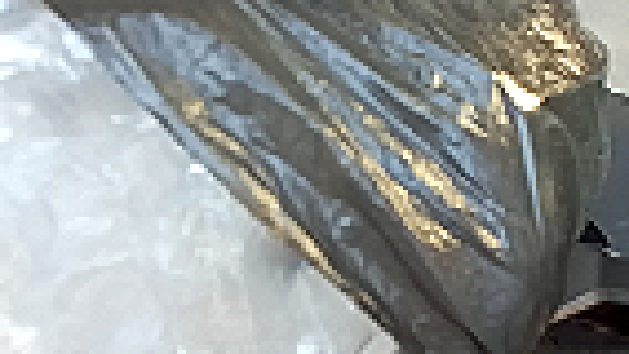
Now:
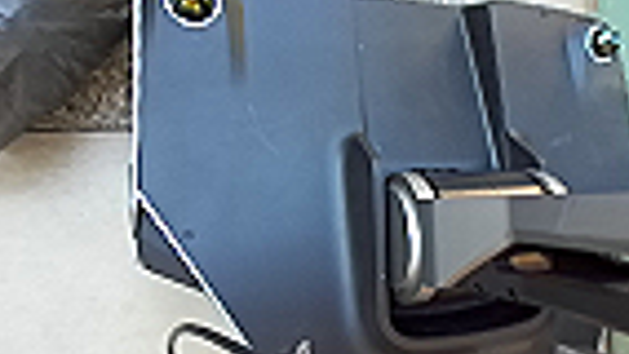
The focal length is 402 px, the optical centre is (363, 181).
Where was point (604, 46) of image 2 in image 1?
out of view
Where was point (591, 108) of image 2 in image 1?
out of view
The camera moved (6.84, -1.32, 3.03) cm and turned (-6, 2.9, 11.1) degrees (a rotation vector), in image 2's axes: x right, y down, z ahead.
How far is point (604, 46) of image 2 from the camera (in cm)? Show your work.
Match in image 1: out of view, so can't triangulate
Depth ≈ 57.8 cm
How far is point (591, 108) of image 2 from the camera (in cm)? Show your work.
Match in image 1: out of view, so can't triangulate
Depth ≈ 56.9 cm
